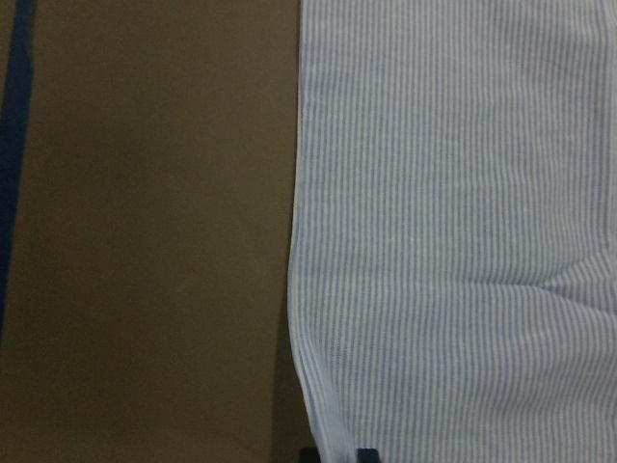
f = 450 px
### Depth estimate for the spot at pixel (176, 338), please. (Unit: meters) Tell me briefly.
It's about 0.162 m away.

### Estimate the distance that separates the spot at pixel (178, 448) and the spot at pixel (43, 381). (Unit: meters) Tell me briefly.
Looks like 0.052 m.

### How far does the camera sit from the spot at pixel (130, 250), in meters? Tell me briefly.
0.165 m from the camera.

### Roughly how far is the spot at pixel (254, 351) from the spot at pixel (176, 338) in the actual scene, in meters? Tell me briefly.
Around 0.028 m, point to point.

